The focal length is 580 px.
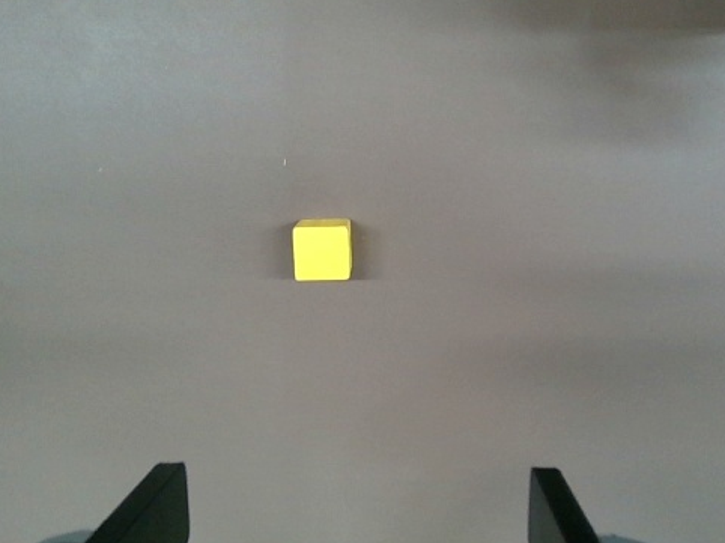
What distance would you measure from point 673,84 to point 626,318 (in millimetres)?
229

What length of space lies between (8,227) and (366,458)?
0.422m

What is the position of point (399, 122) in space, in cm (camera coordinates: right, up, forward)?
(3.5, 13.9, 54.1)

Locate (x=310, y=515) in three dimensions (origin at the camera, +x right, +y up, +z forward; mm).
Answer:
(-56, -267, 640)

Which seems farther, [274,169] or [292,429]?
[292,429]

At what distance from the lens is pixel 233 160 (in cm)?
55.6

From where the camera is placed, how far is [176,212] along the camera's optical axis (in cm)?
57.0

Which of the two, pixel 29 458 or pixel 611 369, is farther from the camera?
pixel 29 458

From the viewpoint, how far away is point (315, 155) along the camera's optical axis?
1.810 ft

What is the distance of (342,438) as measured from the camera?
0.617 m

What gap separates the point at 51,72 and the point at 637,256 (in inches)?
22.76

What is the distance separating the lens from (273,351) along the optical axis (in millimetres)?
598

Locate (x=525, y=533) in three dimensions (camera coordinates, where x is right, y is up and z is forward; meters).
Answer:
(0.182, -0.292, 0.635)

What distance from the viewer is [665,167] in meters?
0.538

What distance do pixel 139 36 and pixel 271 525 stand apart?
513 mm

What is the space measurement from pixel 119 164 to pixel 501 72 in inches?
14.43

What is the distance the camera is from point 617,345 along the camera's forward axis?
1.906 ft

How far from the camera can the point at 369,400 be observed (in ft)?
1.989

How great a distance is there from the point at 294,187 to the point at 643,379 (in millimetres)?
408

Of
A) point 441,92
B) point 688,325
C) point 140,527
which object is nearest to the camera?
point 140,527

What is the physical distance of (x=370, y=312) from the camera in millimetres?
585

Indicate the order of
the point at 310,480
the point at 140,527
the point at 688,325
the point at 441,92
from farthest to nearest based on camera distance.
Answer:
the point at 310,480 → the point at 688,325 → the point at 441,92 → the point at 140,527

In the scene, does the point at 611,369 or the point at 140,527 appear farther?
the point at 611,369
